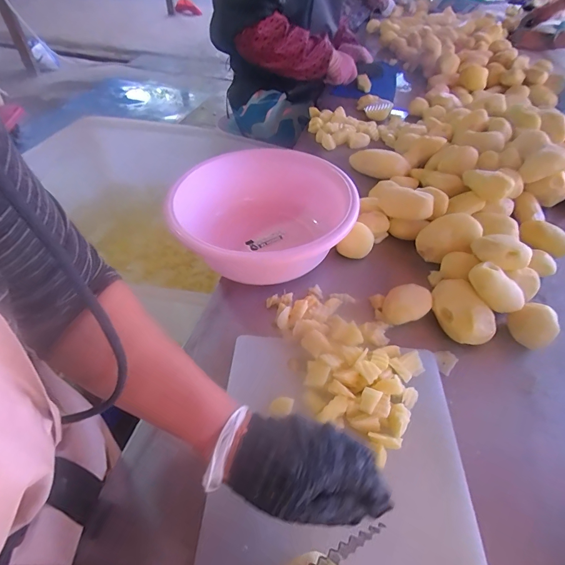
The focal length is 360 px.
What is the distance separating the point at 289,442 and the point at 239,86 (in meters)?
1.171

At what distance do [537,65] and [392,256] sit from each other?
81.6 cm

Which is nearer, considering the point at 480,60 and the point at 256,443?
the point at 256,443

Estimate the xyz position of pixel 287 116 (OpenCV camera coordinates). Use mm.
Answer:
(16, -531, 1144)

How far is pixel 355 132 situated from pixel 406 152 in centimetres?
16.1

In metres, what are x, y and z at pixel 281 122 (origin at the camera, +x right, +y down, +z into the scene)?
(-0.004, -0.518, 1.154)

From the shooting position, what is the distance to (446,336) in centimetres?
49.8

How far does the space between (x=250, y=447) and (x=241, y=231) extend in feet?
1.632

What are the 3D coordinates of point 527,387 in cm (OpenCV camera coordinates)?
(29.5, 12.6, 44.3)

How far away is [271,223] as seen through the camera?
0.686 meters

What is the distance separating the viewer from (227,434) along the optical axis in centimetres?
27.3

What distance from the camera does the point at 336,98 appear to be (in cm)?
105.5

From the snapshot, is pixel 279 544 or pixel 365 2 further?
pixel 365 2

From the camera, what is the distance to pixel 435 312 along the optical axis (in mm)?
504

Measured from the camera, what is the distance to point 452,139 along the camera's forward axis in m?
0.776

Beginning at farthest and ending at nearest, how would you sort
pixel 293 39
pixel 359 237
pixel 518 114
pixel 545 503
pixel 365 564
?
pixel 293 39
pixel 518 114
pixel 359 237
pixel 545 503
pixel 365 564

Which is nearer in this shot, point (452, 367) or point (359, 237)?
point (452, 367)

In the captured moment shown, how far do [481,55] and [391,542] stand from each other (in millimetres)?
1288

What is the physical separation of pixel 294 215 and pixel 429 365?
1.118 feet

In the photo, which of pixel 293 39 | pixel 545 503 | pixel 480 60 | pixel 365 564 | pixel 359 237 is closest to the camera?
pixel 365 564

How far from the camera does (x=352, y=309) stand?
0.523 metres

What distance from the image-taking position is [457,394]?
17.31 inches

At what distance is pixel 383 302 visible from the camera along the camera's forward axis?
51.5cm
